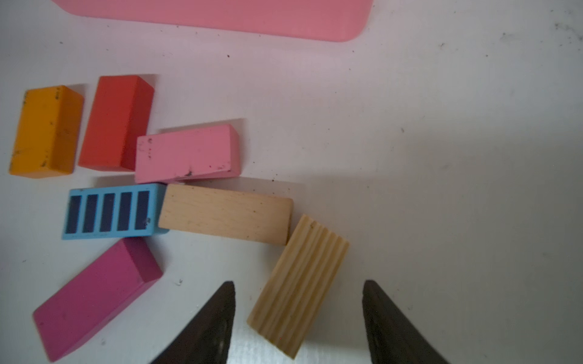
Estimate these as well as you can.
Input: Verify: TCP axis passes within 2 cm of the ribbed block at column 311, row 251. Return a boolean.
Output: true
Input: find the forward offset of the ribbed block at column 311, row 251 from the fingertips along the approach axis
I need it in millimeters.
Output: 20 mm
